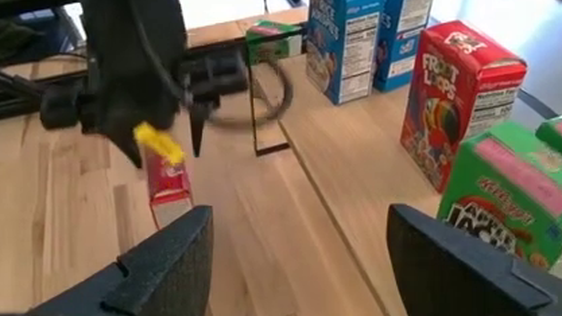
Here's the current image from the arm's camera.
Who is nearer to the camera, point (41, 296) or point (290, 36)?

Point (41, 296)

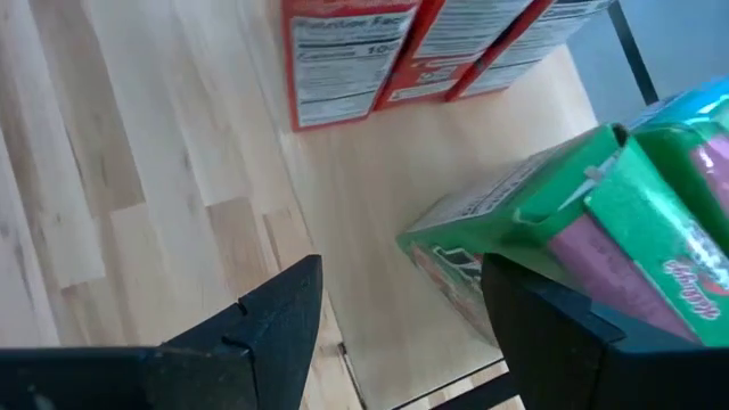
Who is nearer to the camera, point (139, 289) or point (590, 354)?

Point (590, 354)

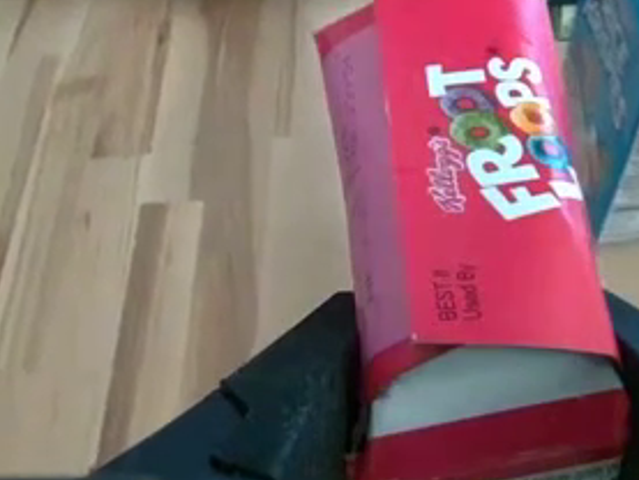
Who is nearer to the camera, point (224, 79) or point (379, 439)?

Point (379, 439)

